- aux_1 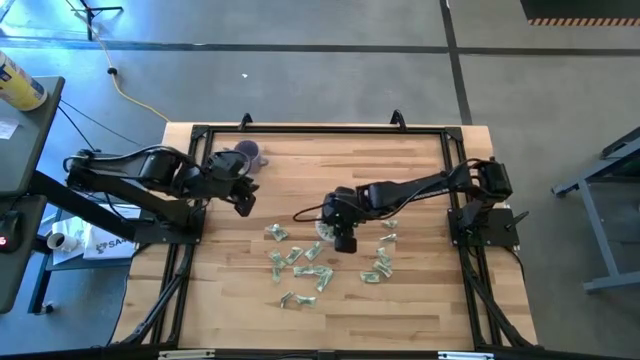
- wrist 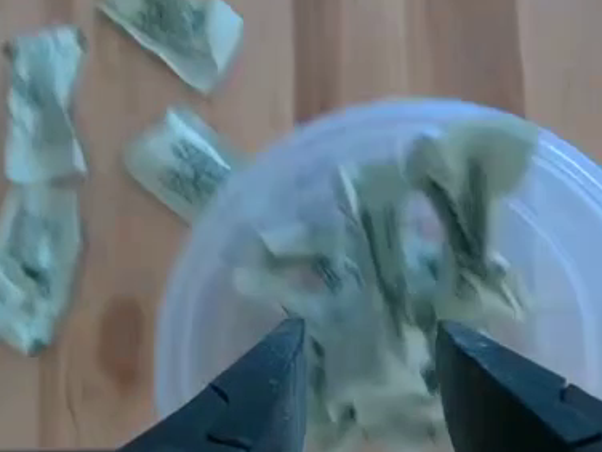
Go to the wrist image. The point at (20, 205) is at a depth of 199 mm.
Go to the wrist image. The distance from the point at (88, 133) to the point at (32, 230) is 42 mm.
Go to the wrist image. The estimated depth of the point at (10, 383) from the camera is 192 mm.
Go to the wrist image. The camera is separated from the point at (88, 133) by 206 mm.
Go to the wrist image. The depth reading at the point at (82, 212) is 201 mm.
